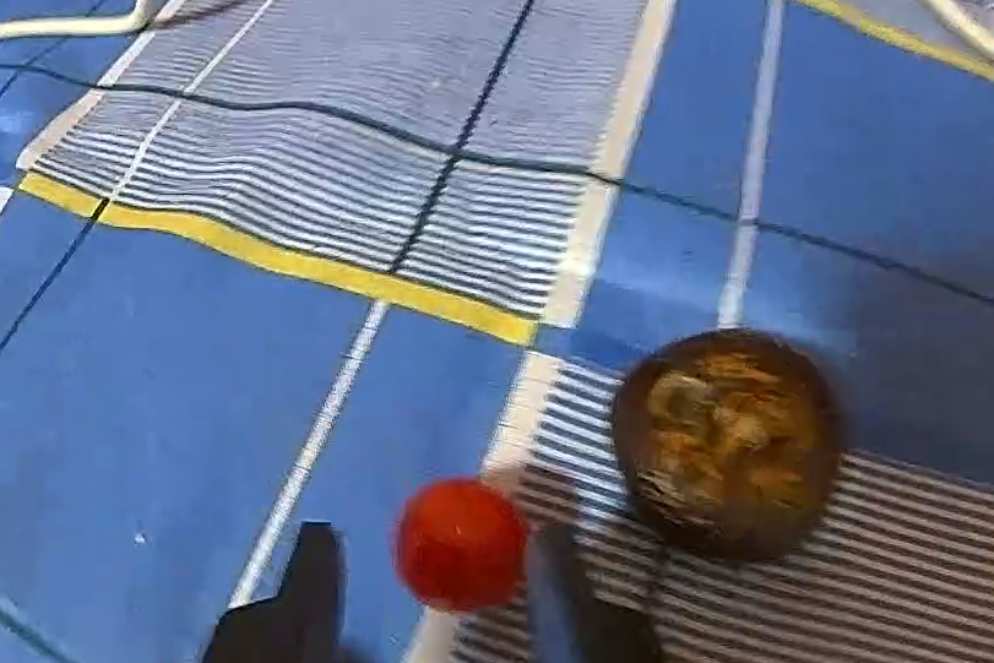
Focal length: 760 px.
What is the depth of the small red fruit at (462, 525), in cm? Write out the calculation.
True size ~ 2.4 cm
Opposite edges: (462, 477), (462, 612)
Size in pixels = 612 - 477 = 135 px
Distance from the camera = focal length * true size / size in pixels = 760 * 2.4 / 135 = 13.5 cm
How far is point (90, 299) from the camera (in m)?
0.18
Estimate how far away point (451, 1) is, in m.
0.23
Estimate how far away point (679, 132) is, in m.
0.19
